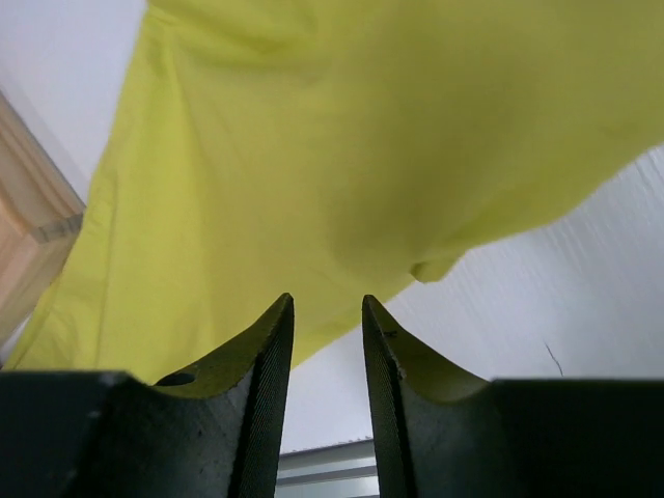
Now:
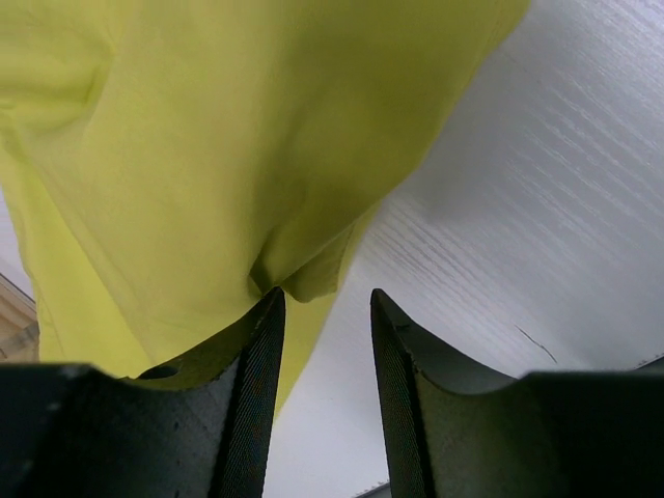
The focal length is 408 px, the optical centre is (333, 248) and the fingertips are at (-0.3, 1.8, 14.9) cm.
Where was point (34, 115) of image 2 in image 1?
[198, 42]
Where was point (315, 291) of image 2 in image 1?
[432, 275]
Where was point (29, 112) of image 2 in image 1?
[192, 37]
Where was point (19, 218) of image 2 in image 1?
[127, 120]
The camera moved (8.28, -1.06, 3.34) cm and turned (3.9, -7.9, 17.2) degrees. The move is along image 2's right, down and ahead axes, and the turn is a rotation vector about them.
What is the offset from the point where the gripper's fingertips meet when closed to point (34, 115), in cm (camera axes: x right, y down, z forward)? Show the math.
Match in image 1: (198, 42)
Lens distortion: small
With the camera's turn undone = (198, 42) rotated by (-3.9, 7.9, -17.2) degrees = (214, 120)
Disparity in x = 214 − 34 = 180 px
Pixels from centre = 214 − 333 = -119 px
Depth = (focal length × move right − pixels from centre × move ahead) / disparity = (408 × 8.28 − (-119) × 3.34) / 180 = (3378.24 − (-397.46)) / 180 = 3775.7 / 180 = 21.0 cm
Right of the camera ≈ -15.6 cm
Down from the camera ≈ -6.9 cm
Offset = (right, down, depth) − fingertips = (-15.6, -6.9, 21.0) − (-0.3, 1.8, 14.9) = (-15.3, -8.7, 6.1) cm
Would closing now pinch that exact spot? no
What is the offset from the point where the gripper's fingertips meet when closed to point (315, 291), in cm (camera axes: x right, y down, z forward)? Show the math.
Match in image 1: (432, 275)
Lens distortion: small
With the camera's turn undone = (432, 275) rotated by (-3.9, 7.9, -17.2) degrees = (502, 264)
Disparity in x = 502 − 315 = 187 px
Pixels from centre = 502 − 333 = 169 px
Depth = (focal length × move right − pixels from centre × move ahead) / disparity = (408 × 8.28 − 169 × 3.34) / 187 = (3378.24 − 564.46) / 187 = 2813.78 / 187 = 15.0 cm
Right of the camera = (x − centre x) × depth / focal length = (315 − 333) × 15.0 / 408 = -0.7 cm
Down from the camera = (y − centre y) × depth / focal length = (291 − 248) × 15.0 / 408 = 1.6 cm
Offset = (right, down, depth) − fingertips = (-0.7, 1.6, 15.0) − (-0.3, 1.8, 14.9) = (-0.4, -0.2, 0.1) cm
Would closing now pinch that exact spot? yes
